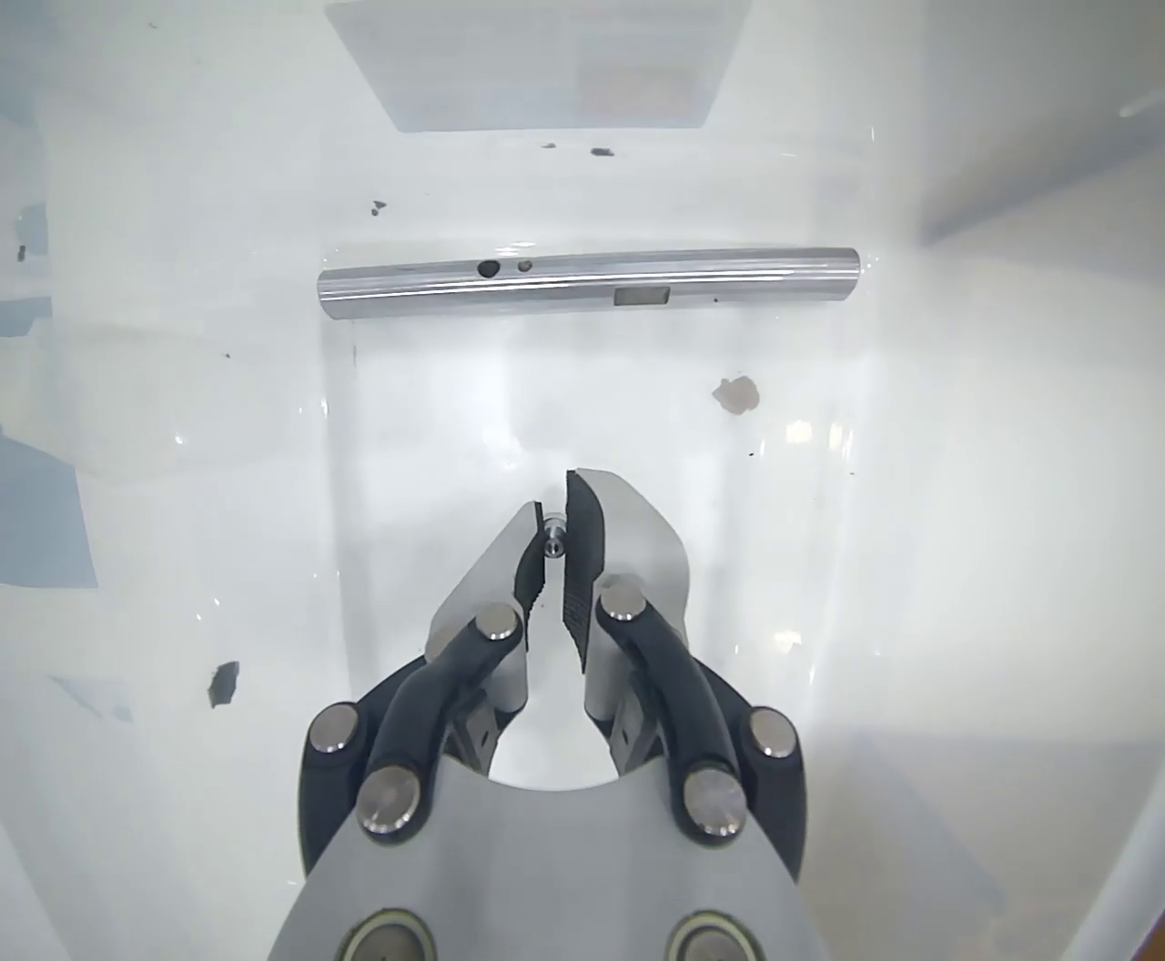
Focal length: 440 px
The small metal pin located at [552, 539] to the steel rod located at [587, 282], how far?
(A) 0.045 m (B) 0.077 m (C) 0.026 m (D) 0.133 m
(B) 0.077 m

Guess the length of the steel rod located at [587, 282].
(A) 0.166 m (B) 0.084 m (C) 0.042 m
(A) 0.166 m

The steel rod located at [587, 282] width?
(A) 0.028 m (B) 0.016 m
(B) 0.016 m

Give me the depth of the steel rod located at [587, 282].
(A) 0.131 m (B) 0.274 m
(A) 0.131 m

